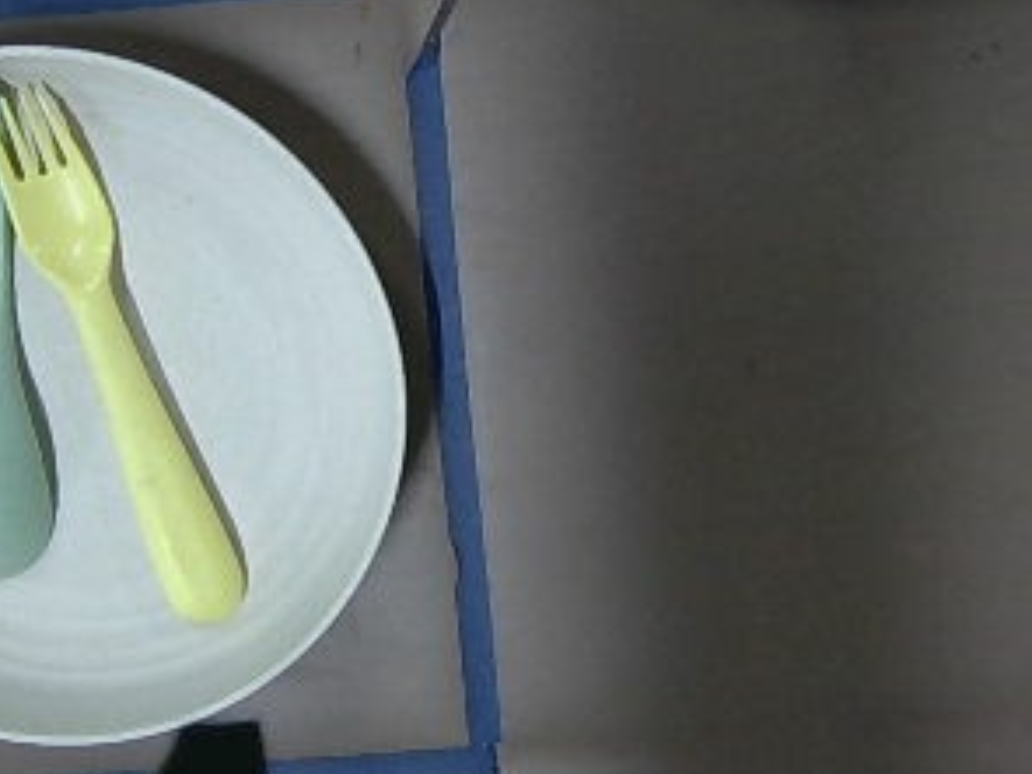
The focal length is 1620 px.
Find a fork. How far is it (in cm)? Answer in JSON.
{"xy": [50, 187], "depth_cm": 45.3}
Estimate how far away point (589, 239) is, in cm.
46.3
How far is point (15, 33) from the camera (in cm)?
45.5
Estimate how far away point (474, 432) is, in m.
0.47
